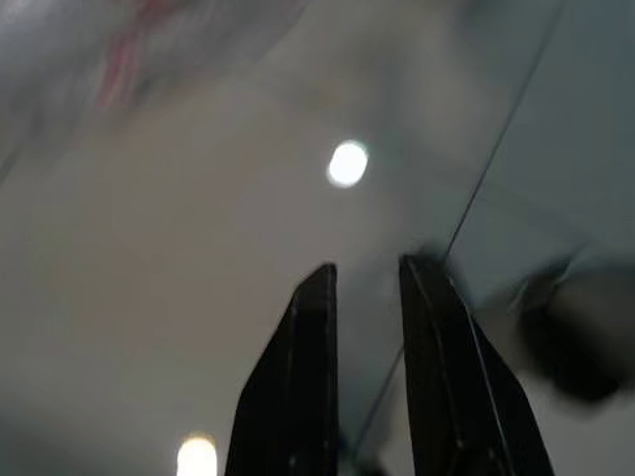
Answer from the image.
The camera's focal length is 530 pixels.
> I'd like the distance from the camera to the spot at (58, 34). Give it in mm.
517 mm
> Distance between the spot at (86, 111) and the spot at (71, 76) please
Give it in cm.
10 cm
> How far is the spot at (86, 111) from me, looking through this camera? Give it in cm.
69 cm
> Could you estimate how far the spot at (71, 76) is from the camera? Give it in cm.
59 cm
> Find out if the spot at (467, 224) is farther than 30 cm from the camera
Yes
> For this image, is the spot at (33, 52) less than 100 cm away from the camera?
Yes
